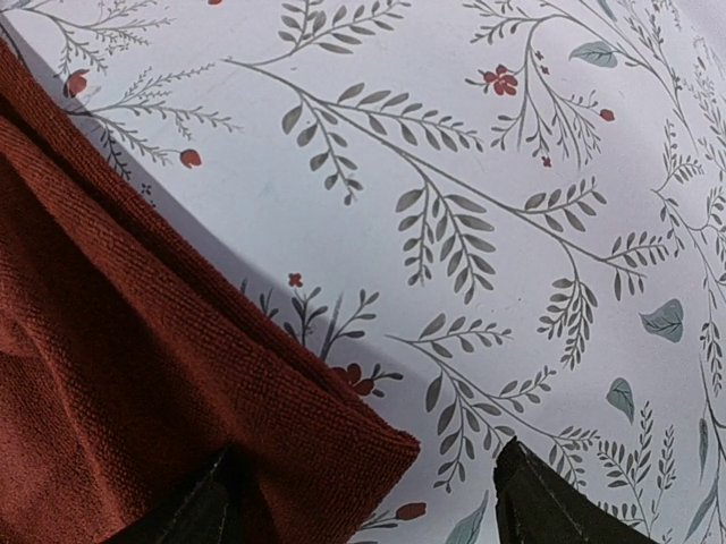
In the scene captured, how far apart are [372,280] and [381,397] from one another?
1.32 inches

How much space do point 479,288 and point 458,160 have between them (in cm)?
4.0

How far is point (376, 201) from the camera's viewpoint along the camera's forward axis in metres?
0.110

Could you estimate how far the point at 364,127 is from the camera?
11.1cm

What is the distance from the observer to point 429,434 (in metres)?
0.107

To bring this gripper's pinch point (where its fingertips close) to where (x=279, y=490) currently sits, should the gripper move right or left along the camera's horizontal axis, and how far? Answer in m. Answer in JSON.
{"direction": "left", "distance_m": 0.023}

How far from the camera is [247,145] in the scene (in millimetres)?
105

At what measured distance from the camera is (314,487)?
8.4 centimetres

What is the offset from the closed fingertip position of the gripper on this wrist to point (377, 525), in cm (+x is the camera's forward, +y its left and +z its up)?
(0.9, -0.2, -2.8)

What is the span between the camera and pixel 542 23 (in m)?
0.126

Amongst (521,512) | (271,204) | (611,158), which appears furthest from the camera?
(611,158)

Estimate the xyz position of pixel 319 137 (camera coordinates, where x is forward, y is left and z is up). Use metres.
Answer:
(0.108, 0.013, 0.039)

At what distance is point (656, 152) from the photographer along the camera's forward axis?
13.1cm

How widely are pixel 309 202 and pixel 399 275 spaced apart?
0.108ft

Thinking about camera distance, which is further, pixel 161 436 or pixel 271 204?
pixel 271 204

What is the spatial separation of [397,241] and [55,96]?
0.129 metres

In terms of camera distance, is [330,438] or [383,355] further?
[383,355]

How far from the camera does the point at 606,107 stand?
0.128m

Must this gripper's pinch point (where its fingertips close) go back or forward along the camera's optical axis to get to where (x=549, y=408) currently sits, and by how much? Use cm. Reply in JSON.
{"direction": "forward", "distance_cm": 2.1}

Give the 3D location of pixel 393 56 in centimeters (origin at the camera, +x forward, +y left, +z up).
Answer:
(11.4, -0.9, 7.0)

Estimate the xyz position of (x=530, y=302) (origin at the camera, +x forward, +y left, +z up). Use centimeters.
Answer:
(11.5, -5.3, -1.0)

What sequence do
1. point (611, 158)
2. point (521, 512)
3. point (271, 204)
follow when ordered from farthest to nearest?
point (611, 158), point (271, 204), point (521, 512)

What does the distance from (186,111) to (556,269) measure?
128mm

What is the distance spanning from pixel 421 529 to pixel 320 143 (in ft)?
0.410

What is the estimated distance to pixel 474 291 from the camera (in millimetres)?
112

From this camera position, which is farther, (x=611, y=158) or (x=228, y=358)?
(x=611, y=158)

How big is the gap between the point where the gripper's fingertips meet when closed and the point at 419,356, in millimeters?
34
